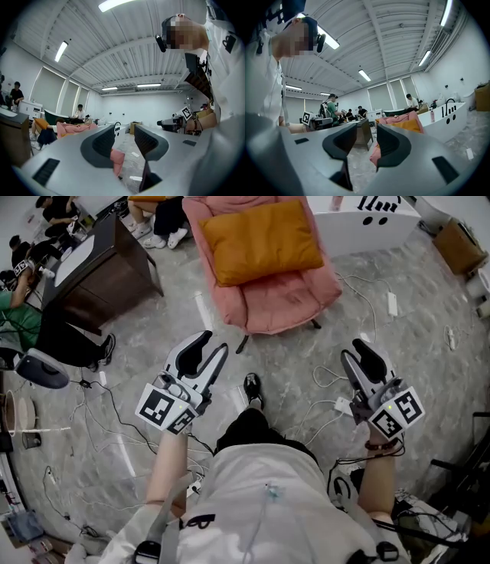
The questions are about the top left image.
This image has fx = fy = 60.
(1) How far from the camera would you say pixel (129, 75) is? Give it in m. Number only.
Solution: 2.79
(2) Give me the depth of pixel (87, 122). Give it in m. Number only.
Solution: 2.40
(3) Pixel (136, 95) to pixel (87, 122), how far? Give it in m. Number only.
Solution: 3.53
